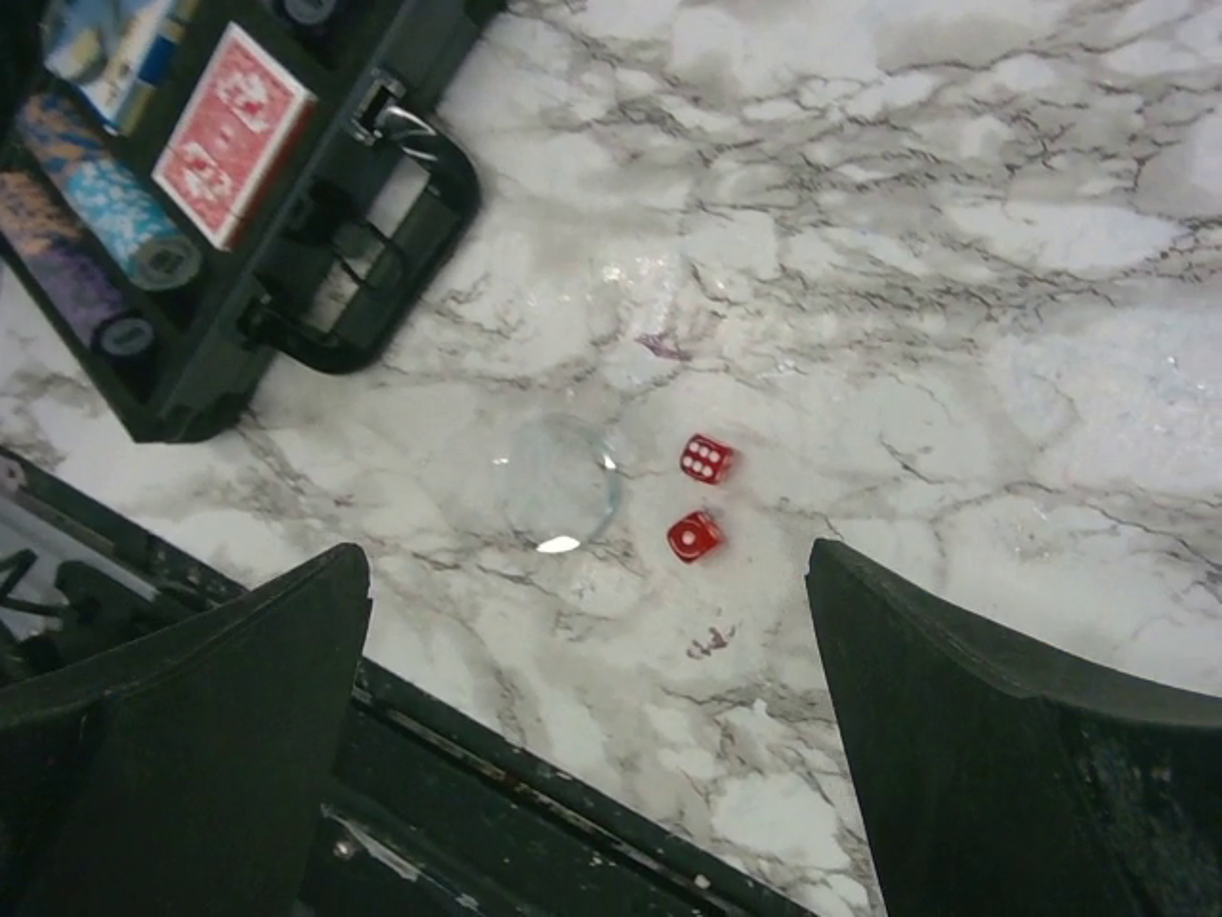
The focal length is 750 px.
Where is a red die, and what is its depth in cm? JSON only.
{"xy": [694, 535], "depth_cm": 31.7}
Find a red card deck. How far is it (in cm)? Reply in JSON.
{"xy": [243, 115], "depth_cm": 36.1}
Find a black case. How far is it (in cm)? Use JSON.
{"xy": [396, 52], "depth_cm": 34.2}
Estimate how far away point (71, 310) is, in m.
0.41
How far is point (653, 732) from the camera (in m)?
0.34
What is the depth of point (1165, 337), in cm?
26.3
